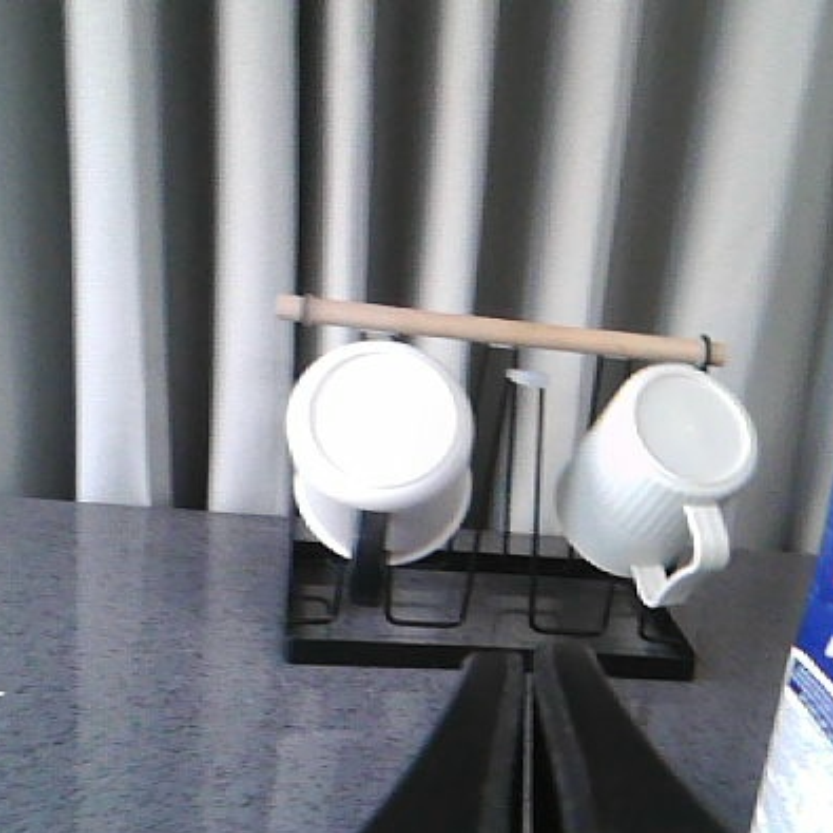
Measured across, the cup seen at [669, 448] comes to 8 cm.
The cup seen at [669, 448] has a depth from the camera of 50 cm.
